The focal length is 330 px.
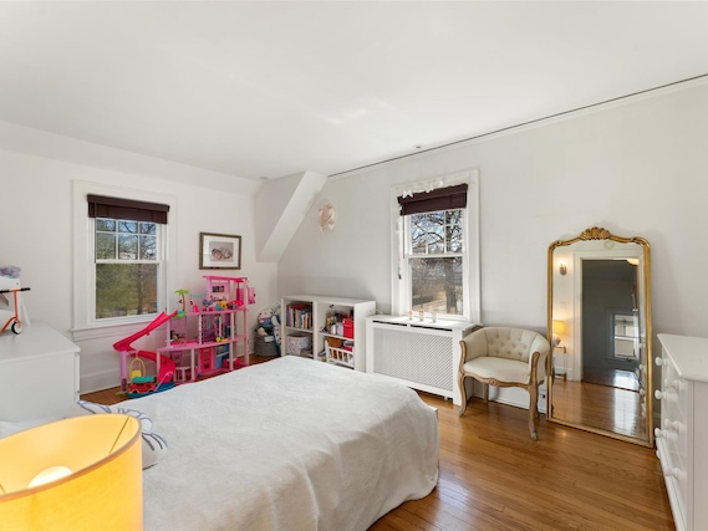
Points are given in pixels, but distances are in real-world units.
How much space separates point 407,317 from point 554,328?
1421 mm

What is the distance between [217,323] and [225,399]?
255 cm

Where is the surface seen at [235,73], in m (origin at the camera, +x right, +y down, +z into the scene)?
(-0.75, -1.21, 2.10)

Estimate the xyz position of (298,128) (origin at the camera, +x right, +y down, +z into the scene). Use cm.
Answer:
(-49, -120, 292)

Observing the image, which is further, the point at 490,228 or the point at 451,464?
the point at 490,228

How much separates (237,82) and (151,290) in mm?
2874

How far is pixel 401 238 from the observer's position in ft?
12.6

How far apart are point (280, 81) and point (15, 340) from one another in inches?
96.9

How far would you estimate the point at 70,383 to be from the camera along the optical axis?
6.21 ft

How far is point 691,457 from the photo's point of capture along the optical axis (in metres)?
1.50

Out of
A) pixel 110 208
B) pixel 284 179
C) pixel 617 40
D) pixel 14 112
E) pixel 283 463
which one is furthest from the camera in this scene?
pixel 284 179

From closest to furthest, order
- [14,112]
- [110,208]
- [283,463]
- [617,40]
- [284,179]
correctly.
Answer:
[283,463] < [617,40] < [14,112] < [110,208] < [284,179]

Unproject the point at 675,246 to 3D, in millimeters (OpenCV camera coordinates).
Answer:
(2284, -133, 2396)

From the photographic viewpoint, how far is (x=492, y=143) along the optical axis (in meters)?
3.19

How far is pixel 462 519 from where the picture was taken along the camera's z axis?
5.60ft

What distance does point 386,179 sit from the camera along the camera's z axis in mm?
3959

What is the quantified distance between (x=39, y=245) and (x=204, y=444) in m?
3.12

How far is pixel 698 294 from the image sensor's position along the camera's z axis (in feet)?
7.61

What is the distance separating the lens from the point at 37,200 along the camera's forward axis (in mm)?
3140

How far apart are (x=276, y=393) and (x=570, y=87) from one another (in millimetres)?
2799

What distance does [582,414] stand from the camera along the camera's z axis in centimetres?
265

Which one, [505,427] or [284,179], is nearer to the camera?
[505,427]

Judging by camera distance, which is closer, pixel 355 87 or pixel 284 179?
pixel 355 87
